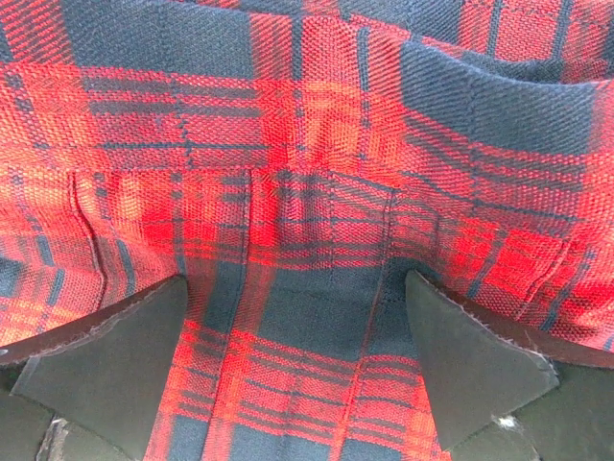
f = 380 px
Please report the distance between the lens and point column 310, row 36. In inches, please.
4.3 in
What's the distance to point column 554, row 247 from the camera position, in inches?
4.5 in
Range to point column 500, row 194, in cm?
11.2 cm
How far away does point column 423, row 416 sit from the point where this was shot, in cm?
14.4 cm
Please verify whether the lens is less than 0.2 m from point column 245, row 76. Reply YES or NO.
YES
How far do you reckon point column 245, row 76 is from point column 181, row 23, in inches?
0.9 in
